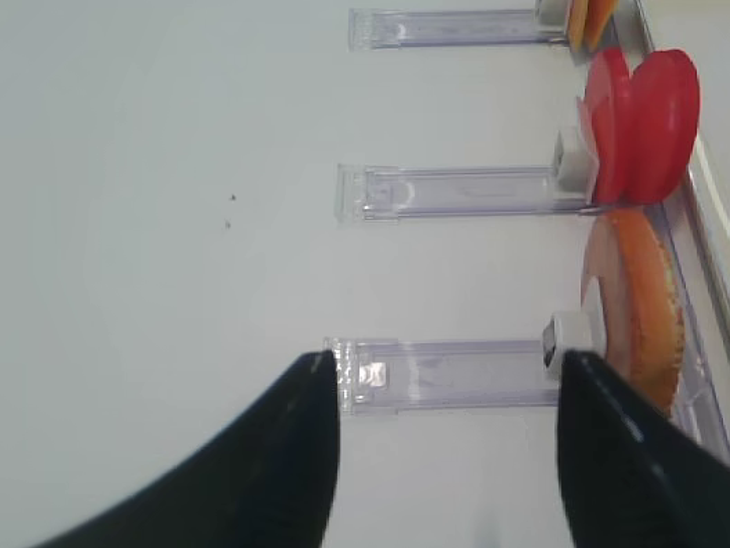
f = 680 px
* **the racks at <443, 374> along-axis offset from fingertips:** 18.0 cm
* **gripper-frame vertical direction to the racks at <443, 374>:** down
